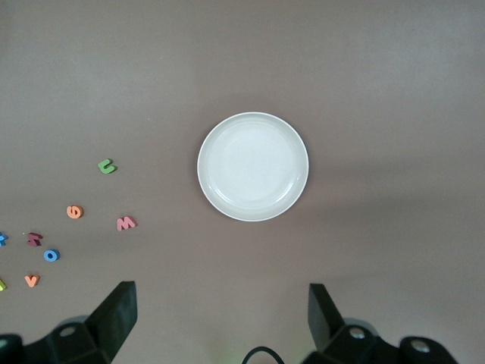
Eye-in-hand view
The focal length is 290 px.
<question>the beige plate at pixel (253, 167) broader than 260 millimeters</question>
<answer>No</answer>
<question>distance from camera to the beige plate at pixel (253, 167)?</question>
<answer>The depth is 53.9 centimeters.</answer>
